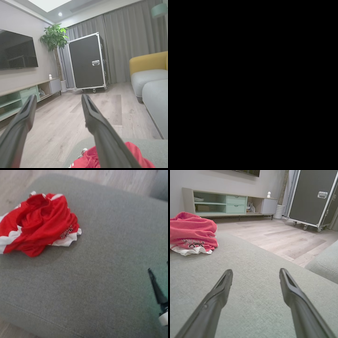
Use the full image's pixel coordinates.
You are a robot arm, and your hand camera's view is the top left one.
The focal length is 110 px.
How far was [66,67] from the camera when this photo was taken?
3984 millimetres

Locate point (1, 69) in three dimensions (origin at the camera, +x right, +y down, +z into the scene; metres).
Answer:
(-1.414, -0.263, 1.735)

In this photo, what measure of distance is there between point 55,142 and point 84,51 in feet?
6.915

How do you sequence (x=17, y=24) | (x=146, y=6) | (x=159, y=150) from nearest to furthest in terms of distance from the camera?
(x=159, y=150)
(x=17, y=24)
(x=146, y=6)

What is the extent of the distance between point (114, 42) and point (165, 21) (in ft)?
4.067

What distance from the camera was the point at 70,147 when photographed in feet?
3.223

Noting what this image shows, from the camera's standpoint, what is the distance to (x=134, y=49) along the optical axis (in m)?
3.511

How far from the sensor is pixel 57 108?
207.6cm

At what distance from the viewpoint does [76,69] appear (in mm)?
2807

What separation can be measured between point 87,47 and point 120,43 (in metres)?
1.351

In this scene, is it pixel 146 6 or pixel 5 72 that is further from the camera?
pixel 146 6

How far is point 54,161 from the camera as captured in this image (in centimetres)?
83.2

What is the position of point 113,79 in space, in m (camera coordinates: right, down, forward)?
(0.864, -0.133, 3.756)

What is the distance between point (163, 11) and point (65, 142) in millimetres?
3273

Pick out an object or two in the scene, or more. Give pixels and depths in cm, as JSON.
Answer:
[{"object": "black wheeled case", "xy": [87, 61], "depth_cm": 272.1}, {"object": "TV cabinet", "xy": [13, 100], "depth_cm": 175.3}]

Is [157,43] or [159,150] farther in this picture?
[157,43]

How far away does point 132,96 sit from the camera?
7.271 feet

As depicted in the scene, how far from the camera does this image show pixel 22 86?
224.9 centimetres
